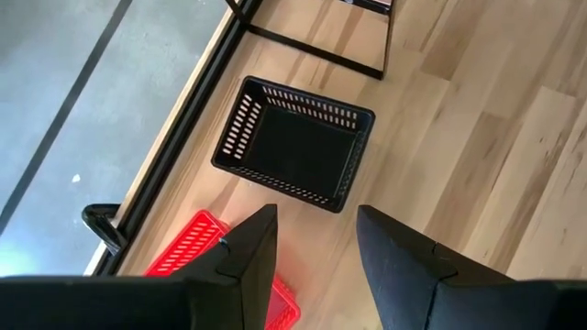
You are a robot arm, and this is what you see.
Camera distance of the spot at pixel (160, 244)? 0.39 m or so.
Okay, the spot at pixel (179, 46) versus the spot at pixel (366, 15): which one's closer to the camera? The spot at pixel (366, 15), I think.
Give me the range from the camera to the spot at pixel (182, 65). About 1.47 m.
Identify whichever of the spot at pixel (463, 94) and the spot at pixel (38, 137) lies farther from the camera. Farther: the spot at pixel (38, 137)
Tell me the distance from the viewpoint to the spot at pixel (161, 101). Roughly 1.47 m.
